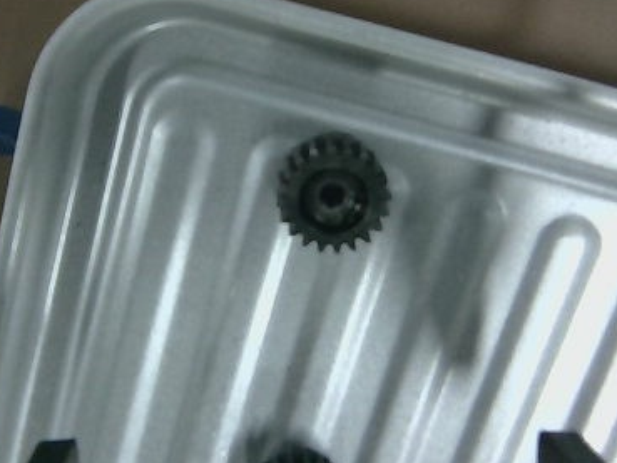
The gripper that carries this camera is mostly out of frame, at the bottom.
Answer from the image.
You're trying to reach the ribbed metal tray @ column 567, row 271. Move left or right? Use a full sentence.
Measured against the claw, the ribbed metal tray @ column 567, row 271 lies right.
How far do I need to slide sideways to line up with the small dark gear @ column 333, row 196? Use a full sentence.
Seen from the wrist camera, the small dark gear @ column 333, row 196 is offset from the fingertips by 0.4 cm right.
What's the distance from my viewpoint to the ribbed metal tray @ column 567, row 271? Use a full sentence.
The z-distance from the camera to the ribbed metal tray @ column 567, row 271 is 15.3 cm.
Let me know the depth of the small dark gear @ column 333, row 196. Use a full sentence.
From the viewpoint of this photo, the small dark gear @ column 333, row 196 is 14.6 cm away.
